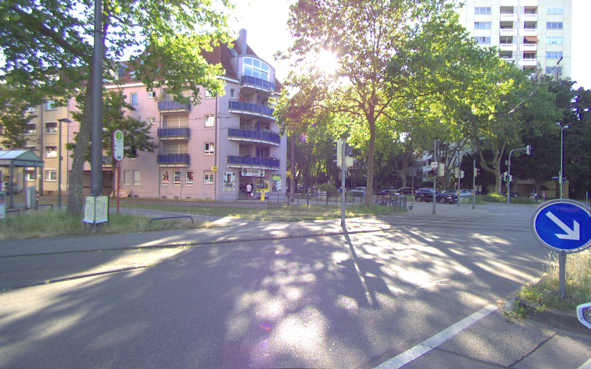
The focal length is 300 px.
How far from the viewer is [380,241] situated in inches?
343

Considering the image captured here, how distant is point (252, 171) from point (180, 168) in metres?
7.45

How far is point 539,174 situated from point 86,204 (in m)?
60.4

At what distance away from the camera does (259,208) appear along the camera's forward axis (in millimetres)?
18942

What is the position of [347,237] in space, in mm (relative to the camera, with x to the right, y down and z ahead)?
(1525, 1523, 9382)

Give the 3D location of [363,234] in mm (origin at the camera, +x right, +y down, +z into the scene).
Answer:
(2174, 1521, 9967)

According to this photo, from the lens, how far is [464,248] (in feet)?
25.3

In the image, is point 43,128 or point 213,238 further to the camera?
point 43,128

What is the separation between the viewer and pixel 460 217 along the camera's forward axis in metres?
15.6

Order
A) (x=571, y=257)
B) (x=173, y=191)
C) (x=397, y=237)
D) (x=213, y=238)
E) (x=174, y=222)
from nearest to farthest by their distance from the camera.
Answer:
(x=571, y=257)
(x=213, y=238)
(x=397, y=237)
(x=174, y=222)
(x=173, y=191)

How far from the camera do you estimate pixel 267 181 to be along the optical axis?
115 ft

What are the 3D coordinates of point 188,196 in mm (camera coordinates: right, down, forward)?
(-10281, 903, 28444)

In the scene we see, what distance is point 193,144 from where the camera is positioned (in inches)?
1231

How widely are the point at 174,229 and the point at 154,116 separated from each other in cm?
2611

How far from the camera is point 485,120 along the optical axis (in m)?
44.3

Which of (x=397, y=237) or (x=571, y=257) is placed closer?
(x=571, y=257)

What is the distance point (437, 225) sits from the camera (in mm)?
12491

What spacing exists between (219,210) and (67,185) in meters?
7.29

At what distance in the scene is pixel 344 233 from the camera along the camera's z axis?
33.5ft

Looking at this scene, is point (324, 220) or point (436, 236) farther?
point (324, 220)

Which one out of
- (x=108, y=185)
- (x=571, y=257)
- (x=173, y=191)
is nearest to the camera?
(x=571, y=257)

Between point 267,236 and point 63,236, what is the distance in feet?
19.9

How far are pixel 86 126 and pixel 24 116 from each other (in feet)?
101
